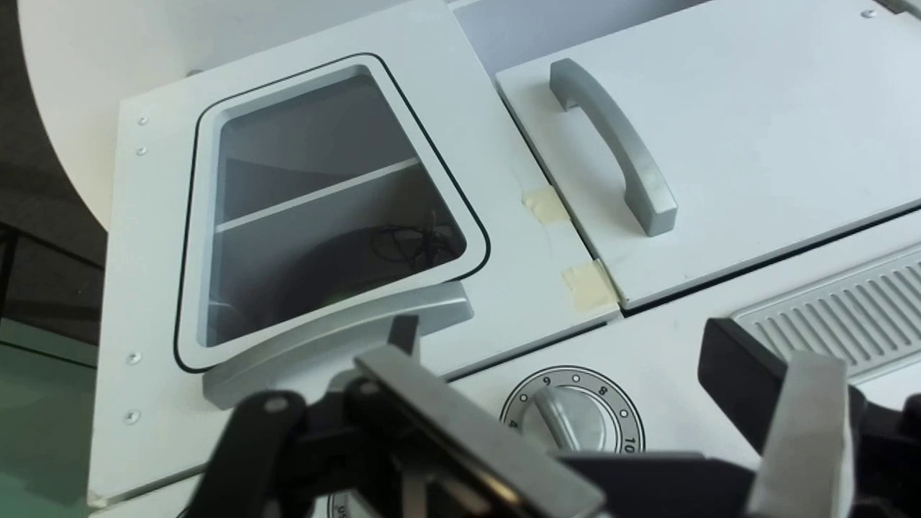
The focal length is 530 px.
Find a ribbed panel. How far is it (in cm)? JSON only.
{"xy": [863, 309], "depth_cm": 22.2}
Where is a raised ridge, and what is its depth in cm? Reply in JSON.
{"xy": [557, 418], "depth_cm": 20.8}
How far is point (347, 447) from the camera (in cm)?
10.8
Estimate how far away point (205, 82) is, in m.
0.375
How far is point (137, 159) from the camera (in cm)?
34.6
